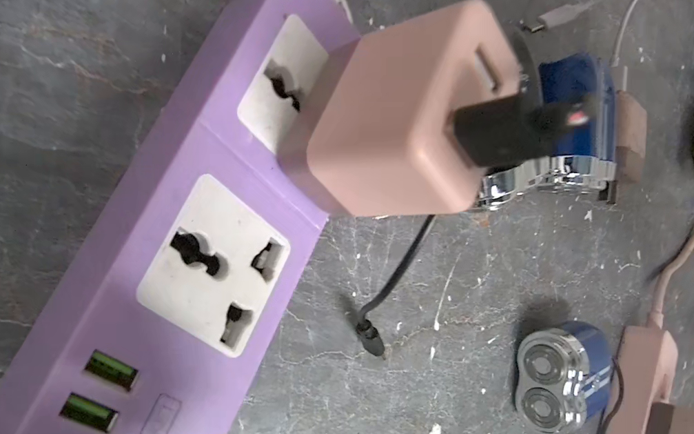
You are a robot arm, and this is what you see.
[request] For this image, determine the depth of the purple strip at (x=110, y=432).
[reply] Looks like 3.6 in.
[request] camera to the surface at (x=286, y=25) longer than camera to the pink adapter at (x=389, y=122)? Yes or no?
[reply] yes
[request] Is the surface at (x=535, y=123) further away from the camera than the surface at (x=546, y=330)? Yes or no?
[reply] no
[request] The surface at (x=430, y=366) and the surface at (x=683, y=279): which of them is farther from the lens?
[reply] It's the surface at (x=683, y=279).
[request] Check if the surface at (x=18, y=419) is closer to camera than the surface at (x=303, y=370). Yes or no?
[reply] yes
[request] Calculate the distance from the purple strip at (x=110, y=432) to the surface at (x=430, y=366).
[reply] Roughly 6.5 in in a straight line.
